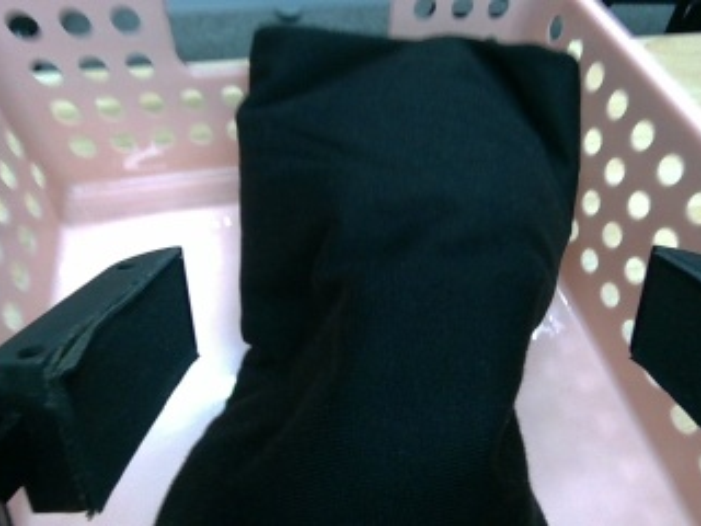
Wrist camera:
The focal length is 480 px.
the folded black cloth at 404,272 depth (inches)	4.1
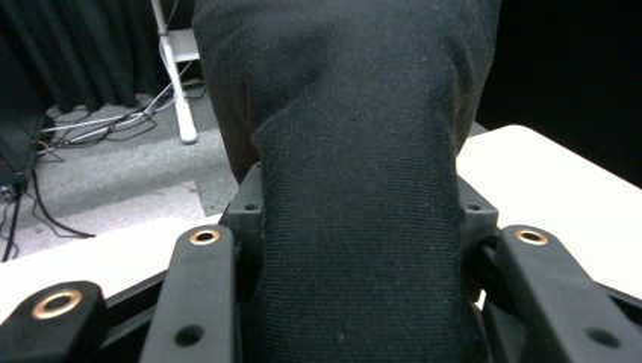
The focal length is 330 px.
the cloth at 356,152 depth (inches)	2.9
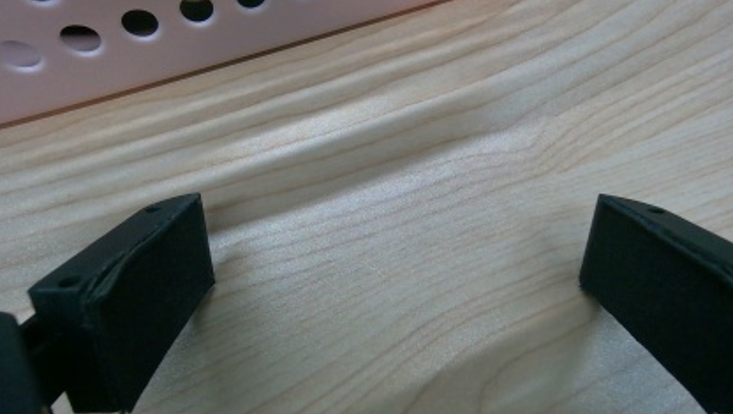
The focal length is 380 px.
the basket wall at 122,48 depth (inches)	4.0
